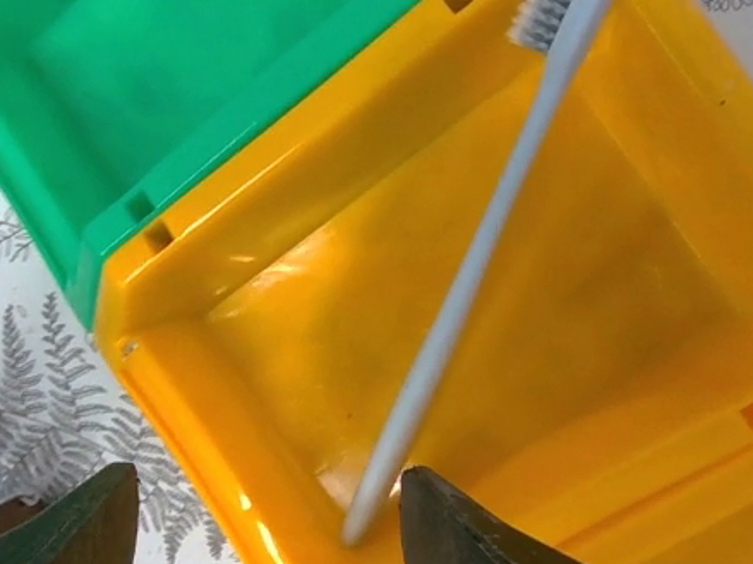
<question>If the gripper were to line up with the yellow bin at [695, 304], would it shift left or right?</question>
<answer>right</answer>
<question>How far are you from the white toothbrush at [580, 12]? Measure from the fingertips.</question>
<answer>114 millimetres</answer>
<question>Distance the end effector must still advance to draw even with the yellow bin at [695, 304]?</question>
<answer>80 millimetres</answer>
